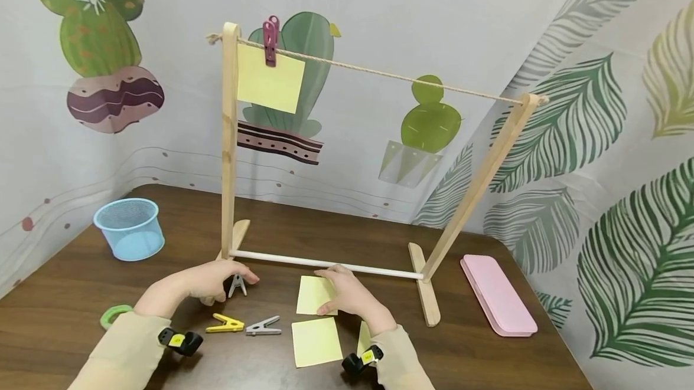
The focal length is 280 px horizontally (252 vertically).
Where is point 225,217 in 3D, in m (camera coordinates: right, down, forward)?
(-0.209, 0.043, 0.489)

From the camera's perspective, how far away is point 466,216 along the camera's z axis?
47.5cm

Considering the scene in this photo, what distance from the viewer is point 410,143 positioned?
588mm

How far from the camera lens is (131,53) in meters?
0.500

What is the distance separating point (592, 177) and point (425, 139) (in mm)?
366

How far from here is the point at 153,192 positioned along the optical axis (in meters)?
0.716

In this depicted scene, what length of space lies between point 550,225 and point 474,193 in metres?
0.378

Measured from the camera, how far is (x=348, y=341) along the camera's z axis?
0.491 metres

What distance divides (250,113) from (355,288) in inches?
16.96

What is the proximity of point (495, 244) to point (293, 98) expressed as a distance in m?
0.725

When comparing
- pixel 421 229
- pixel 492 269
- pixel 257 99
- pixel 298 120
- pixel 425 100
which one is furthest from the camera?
pixel 421 229

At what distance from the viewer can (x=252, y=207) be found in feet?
2.412

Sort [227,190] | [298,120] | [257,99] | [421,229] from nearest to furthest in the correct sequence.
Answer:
[257,99] < [227,190] < [298,120] < [421,229]

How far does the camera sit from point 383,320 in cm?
44.9

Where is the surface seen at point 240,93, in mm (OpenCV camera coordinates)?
(-136, -146, 357)

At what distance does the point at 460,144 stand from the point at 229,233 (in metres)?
0.512

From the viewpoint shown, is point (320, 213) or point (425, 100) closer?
point (425, 100)

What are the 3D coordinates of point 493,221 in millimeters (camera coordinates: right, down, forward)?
(411, 81, 767)

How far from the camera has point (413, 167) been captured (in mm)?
637

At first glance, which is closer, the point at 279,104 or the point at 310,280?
the point at 279,104

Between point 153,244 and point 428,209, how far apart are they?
0.634 meters

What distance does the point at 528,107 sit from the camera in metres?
0.337

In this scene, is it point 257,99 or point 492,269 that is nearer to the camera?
point 257,99
